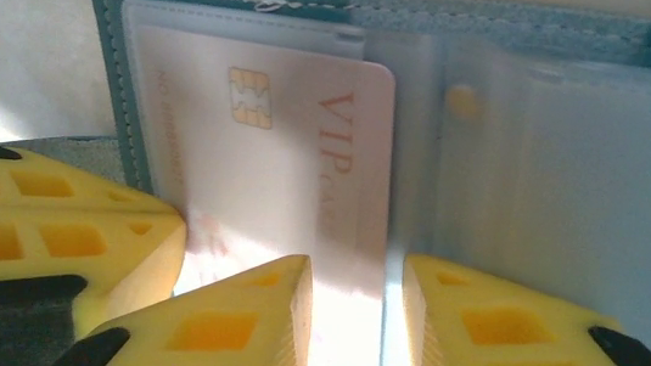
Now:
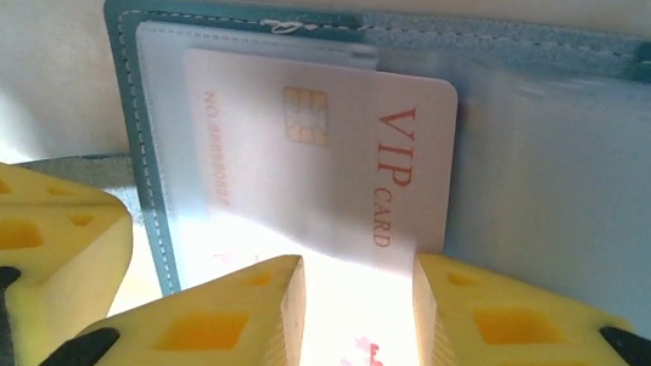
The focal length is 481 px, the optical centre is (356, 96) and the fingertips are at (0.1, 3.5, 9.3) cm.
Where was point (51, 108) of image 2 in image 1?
[61, 88]
